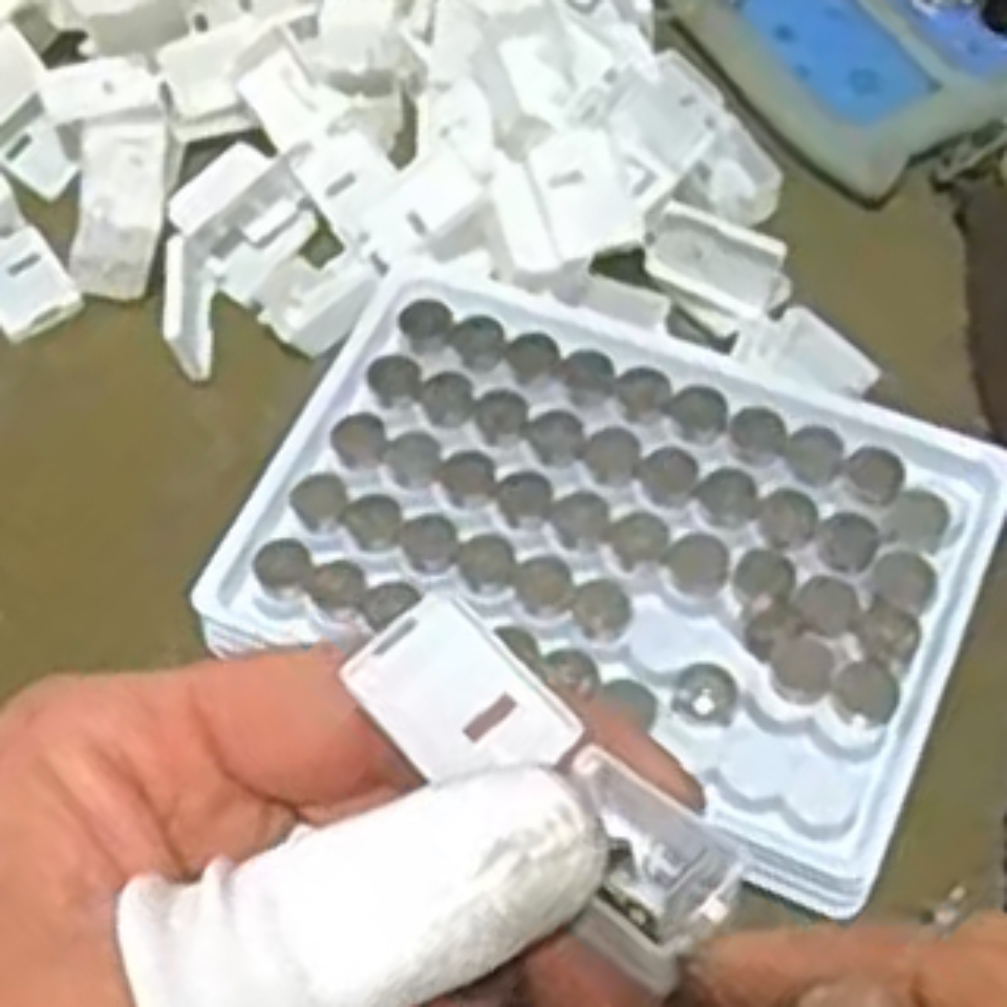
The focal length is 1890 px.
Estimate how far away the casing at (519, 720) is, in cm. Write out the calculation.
Opposite edges: (370, 636), (707, 936)
Physical size ≈ 5.7 cm
Size in pixels = √((707 - 370)² + (936 - 636)²) = 451 px
Distance from the camera = focal length · physical size / size in pixels = 1890 · 5.7 / 451 = 23.9 cm
